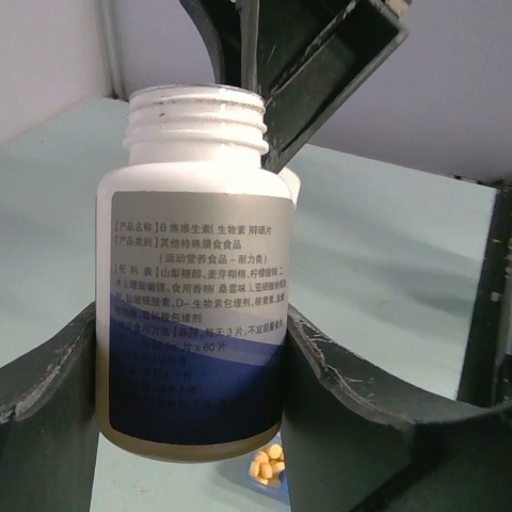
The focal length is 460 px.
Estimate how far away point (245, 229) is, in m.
0.102
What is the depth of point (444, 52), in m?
0.621
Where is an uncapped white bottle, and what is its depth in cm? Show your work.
Position in the image: (193, 213)
Opposite edges: (177, 460), (205, 85)
Apparent size = sqrt((205 - 177)^2 + (460 - 85)^2) = 376 px
Actual size ≈ 8.4 cm
Distance from the camera = focal length * actual size / apparent size = 460 * 8.4 / 376 = 10.3 cm
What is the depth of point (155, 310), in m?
0.101
